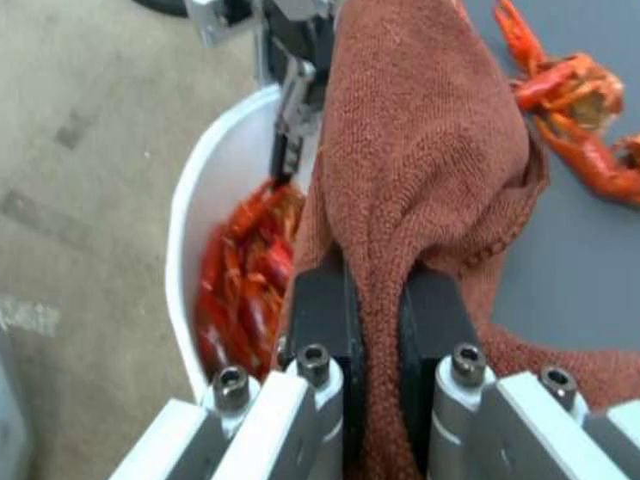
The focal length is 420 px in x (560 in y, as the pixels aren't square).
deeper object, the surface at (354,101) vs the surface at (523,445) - The surface at (354,101).
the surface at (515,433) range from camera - 7.1 centimeters.
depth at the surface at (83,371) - 83.0 centimeters.
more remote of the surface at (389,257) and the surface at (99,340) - The surface at (99,340).
